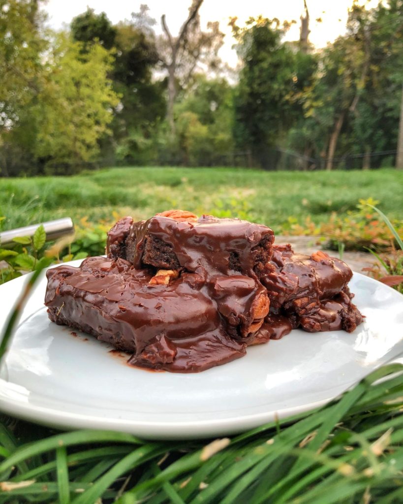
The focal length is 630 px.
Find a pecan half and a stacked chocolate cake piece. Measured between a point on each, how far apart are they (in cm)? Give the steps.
Pecan half: at (179, 215), depth: about 28.4 cm
Stacked chocolate cake piece: at (198, 291), depth: about 27.2 cm
Gap in the image plane: about 3.4 cm
Depth gap = 28.4 - 27.2 = 1.2 cm
Distance = sqrt(gap in the image plane^2 + depth gap^2) = sqrt(3.4^2 + 1.2^2) = 3.6 cm
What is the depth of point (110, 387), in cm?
26.2
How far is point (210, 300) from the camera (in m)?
0.27
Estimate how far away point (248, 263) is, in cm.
27.6
